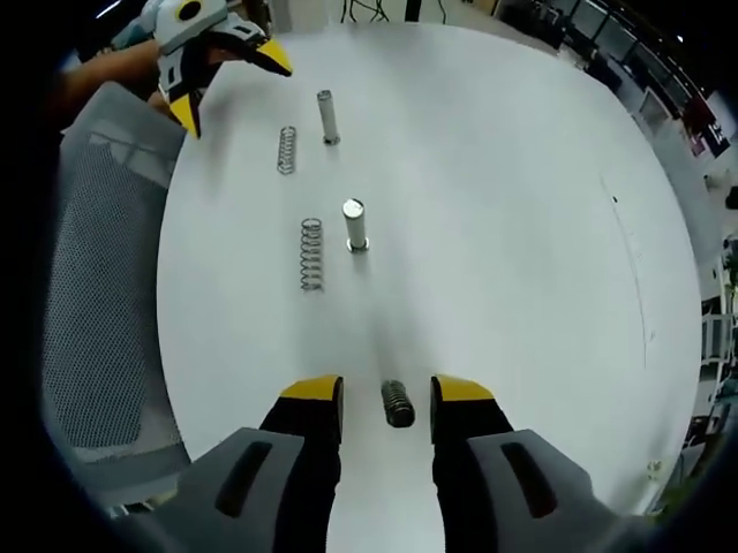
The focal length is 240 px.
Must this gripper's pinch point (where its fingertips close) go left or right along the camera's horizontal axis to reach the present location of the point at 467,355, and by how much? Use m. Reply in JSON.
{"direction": "right", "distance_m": 0.063}

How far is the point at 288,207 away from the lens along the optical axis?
0.191 meters

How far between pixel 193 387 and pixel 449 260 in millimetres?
244

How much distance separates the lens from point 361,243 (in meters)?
0.171

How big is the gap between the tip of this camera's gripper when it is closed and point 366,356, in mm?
41

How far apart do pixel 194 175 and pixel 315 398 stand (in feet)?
0.876

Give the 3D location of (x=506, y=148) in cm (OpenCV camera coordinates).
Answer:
(14.5, -14.1, 22.0)

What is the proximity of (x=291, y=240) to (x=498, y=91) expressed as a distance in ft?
1.164

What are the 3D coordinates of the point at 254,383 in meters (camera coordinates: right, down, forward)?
(-0.094, 0.083, 0.155)

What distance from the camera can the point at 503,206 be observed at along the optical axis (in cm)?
20.0

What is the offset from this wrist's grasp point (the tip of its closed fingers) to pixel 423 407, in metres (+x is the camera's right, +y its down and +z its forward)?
(0.029, 0.035, 0.031)

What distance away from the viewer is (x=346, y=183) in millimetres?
198

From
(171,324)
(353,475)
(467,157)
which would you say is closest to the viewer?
(353,475)

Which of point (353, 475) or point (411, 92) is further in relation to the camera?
point (411, 92)

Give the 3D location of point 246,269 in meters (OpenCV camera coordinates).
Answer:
(-0.106, -0.004, 0.177)

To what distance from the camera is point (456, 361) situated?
0.165m

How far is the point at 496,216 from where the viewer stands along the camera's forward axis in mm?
197

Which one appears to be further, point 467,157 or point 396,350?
point 467,157

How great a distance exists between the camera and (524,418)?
153 millimetres

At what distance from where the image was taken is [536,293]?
18.1 cm

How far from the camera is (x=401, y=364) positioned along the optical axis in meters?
0.164

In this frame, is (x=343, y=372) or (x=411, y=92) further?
(x=411, y=92)

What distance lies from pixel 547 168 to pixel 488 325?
206 millimetres

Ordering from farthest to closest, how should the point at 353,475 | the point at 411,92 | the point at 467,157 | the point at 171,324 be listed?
the point at 411,92
the point at 467,157
the point at 171,324
the point at 353,475

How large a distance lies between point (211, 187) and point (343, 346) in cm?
20.4

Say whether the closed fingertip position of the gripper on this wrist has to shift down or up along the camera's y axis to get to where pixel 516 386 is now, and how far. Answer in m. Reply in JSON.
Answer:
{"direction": "down", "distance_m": 0.030}

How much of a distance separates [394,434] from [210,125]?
0.399 metres
